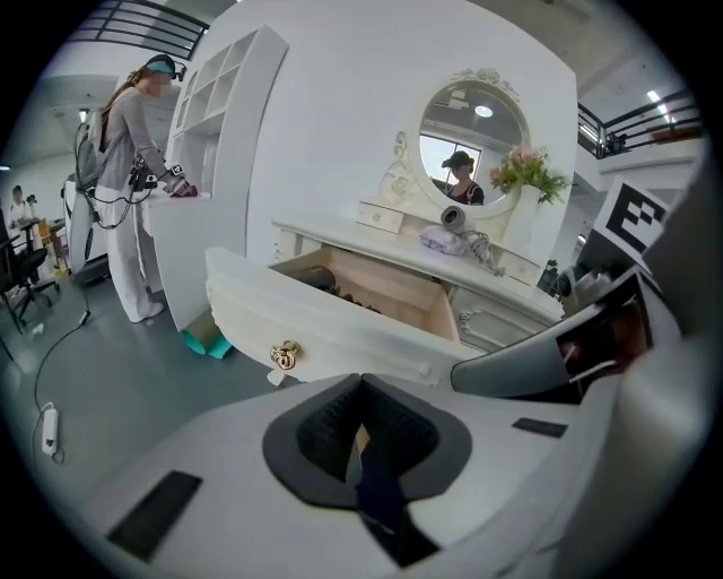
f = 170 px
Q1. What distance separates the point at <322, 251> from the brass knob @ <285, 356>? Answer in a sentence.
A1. It comes to 300 mm.

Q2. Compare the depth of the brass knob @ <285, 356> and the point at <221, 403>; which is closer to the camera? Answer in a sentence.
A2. Pretty sure it's the brass knob @ <285, 356>.

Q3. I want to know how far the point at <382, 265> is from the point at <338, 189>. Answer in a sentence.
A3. The distance is about 515 mm.

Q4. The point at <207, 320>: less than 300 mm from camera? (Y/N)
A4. N.

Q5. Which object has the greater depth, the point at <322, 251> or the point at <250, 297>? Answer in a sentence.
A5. The point at <322, 251> is farther.

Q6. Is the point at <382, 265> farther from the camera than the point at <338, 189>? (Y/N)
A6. N.

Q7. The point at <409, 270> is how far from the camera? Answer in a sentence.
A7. Its depth is about 386 mm.

